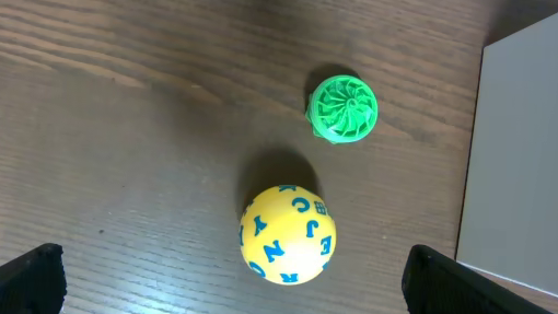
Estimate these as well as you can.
[INFO] forward gap from the fingertips along the gripper's pointing direction to the yellow ball located at [289, 235]: 9.8 cm
[INFO] lateral correction for the green toy located at [343, 108]: right
[INFO] lateral move to align with the yellow ball located at [289, 235]: 3.7 cm right
[INFO] distance camera to the green toy located at [343, 108]: 26.3 cm
